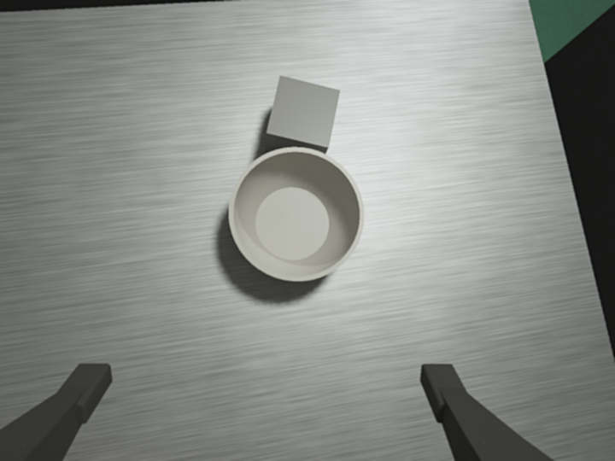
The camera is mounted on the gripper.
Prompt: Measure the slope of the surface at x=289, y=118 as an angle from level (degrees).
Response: 0 deg

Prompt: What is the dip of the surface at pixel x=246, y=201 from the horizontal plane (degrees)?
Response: 61 deg

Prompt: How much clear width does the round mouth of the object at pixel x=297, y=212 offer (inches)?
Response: 4.6 inches

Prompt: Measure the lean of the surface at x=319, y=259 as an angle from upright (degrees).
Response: 38 deg

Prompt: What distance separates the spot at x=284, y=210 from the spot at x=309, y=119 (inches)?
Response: 3.7 inches

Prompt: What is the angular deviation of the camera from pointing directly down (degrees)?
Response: 12 deg

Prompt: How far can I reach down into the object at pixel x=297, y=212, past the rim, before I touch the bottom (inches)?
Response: 2.1 inches

